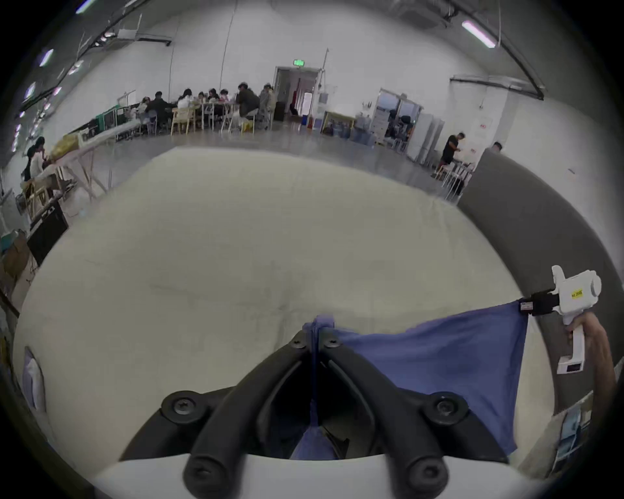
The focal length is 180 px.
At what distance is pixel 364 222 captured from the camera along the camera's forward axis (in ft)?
1.849

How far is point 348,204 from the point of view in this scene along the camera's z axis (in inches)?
24.84

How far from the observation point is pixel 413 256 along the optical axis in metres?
0.491

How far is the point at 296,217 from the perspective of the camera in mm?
509

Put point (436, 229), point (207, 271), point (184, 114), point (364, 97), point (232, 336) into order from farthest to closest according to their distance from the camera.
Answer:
point (364, 97), point (184, 114), point (436, 229), point (207, 271), point (232, 336)

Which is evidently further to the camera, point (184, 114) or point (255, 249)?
point (184, 114)

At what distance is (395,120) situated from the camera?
538.9 centimetres

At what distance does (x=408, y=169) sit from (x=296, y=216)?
4.867 meters

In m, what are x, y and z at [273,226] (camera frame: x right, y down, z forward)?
(-0.098, -0.059, 0.464)

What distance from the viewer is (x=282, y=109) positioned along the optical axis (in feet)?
17.563

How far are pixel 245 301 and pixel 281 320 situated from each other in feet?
0.234

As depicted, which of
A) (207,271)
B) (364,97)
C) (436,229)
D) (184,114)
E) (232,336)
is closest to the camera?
(232,336)

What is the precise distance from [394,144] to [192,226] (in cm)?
786.0

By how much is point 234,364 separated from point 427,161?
23.122 ft

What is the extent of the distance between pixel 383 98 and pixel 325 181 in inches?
261.59

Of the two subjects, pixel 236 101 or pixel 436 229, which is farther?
pixel 236 101

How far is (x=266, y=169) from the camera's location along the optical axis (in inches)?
29.06

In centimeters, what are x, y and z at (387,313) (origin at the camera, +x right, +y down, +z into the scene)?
(15.0, 12.8, 33.9)

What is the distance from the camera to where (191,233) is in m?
0.391

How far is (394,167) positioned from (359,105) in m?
3.056

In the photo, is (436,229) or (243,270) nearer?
(243,270)

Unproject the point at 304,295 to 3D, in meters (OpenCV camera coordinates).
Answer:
(-0.015, 0.084, 0.338)

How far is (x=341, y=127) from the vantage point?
4909 mm
